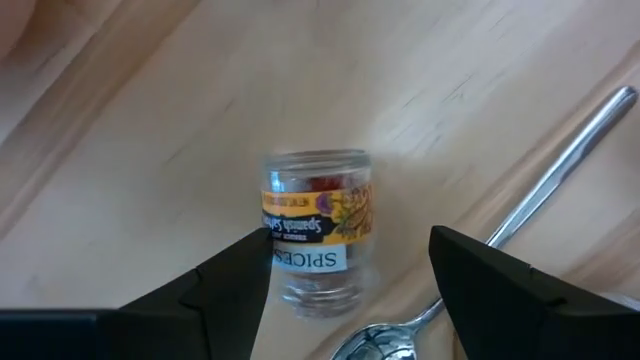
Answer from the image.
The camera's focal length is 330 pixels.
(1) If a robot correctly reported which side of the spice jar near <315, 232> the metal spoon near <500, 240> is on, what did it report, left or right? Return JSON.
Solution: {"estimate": "right"}
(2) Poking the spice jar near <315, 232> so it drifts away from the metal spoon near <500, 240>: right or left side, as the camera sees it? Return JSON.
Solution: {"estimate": "right"}
